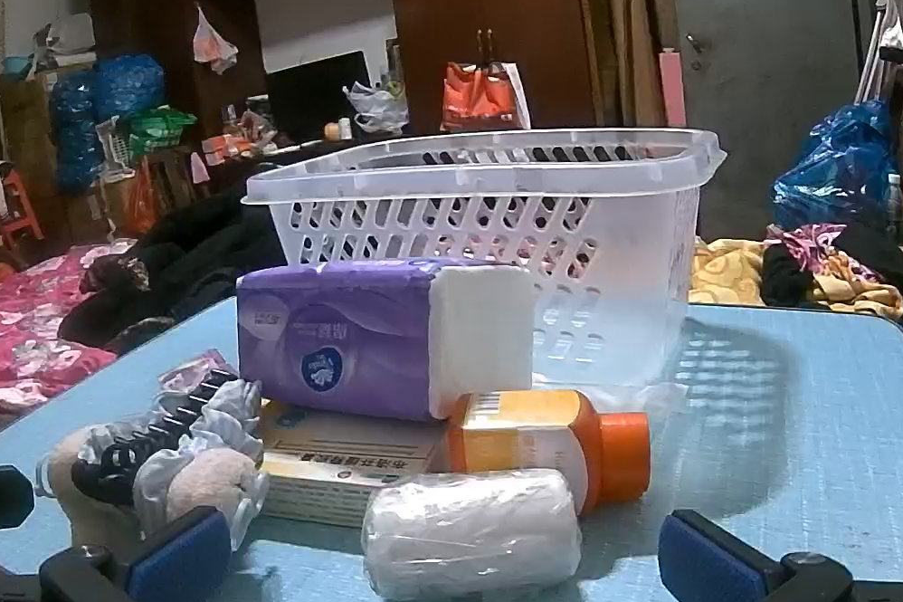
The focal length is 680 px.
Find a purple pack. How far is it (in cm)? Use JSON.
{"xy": [391, 339], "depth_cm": 28.3}
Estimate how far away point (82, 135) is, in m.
2.983
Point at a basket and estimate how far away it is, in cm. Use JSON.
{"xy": [587, 208], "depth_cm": 31.8}
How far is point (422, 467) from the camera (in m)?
0.279
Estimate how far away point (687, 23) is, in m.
2.388
